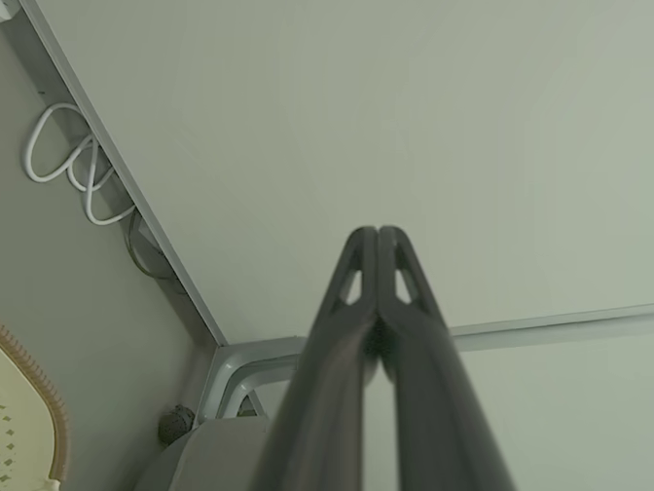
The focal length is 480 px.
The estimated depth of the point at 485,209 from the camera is 72 cm.
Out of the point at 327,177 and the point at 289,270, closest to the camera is the point at 327,177.
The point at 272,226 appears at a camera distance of 78 cm.
